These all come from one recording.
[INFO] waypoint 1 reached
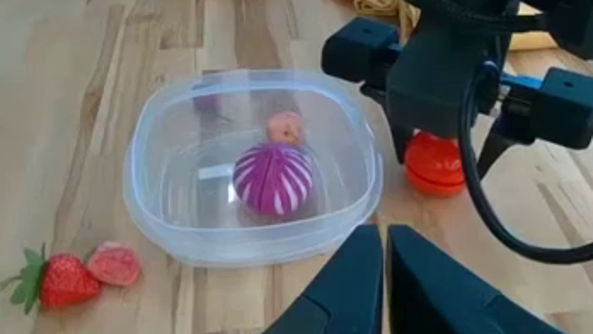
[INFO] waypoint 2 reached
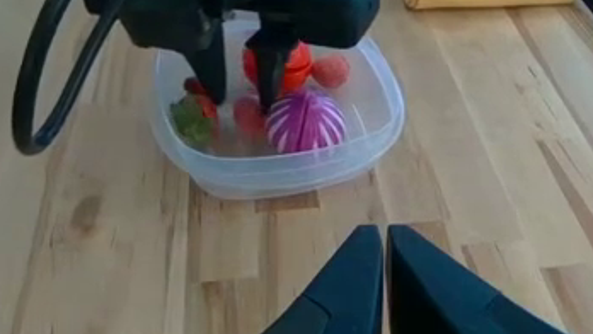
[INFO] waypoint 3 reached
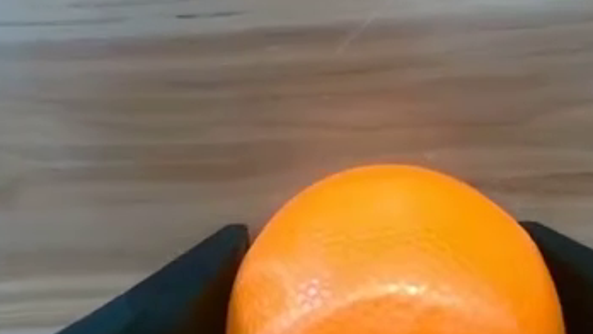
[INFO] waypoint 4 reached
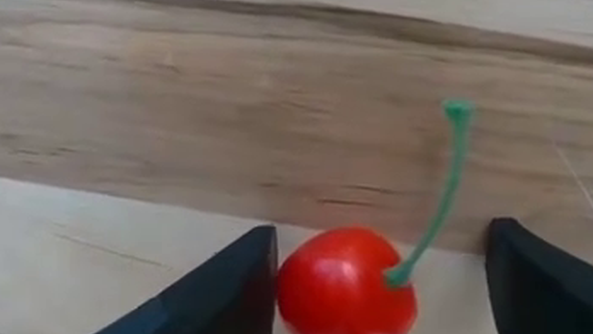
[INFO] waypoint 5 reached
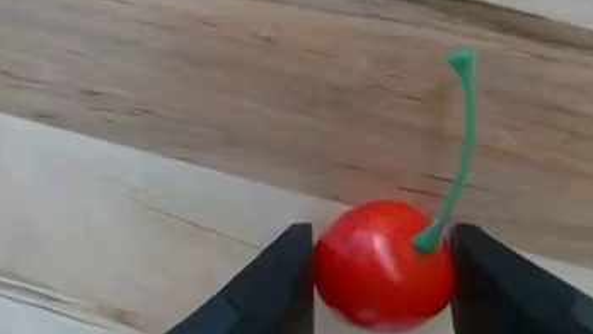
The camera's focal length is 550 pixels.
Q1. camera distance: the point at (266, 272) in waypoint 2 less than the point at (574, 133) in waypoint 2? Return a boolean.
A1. True

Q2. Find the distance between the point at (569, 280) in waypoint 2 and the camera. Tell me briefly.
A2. Looks like 0.339 meters.

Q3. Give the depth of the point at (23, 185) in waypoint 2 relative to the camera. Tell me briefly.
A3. Approximately 0.384 meters.

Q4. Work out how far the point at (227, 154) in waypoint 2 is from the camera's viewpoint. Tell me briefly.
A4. 0.397 meters or so.

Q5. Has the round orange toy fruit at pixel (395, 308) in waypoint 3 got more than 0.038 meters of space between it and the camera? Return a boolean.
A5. True

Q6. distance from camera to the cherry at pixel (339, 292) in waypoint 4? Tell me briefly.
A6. I'd say 0.100 meters.

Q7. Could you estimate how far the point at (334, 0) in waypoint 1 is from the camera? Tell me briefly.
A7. The depth is 0.653 meters.

